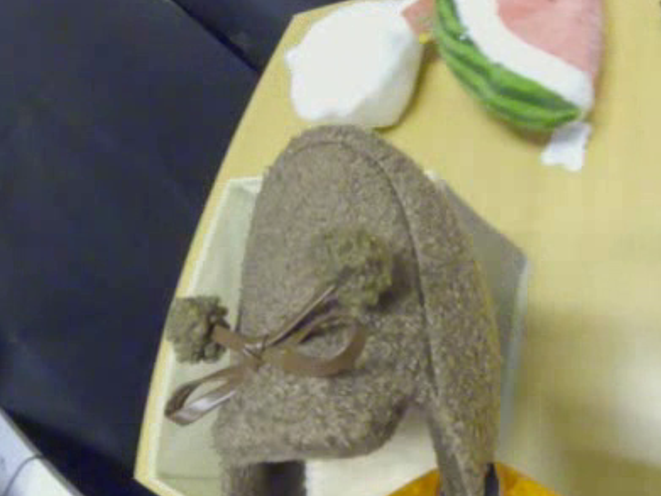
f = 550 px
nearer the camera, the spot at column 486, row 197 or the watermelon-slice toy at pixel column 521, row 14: The watermelon-slice toy at pixel column 521, row 14.
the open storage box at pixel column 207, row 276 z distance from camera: 413 millimeters.
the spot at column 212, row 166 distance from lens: 1162 millimeters.
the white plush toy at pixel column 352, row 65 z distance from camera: 508 millimeters.
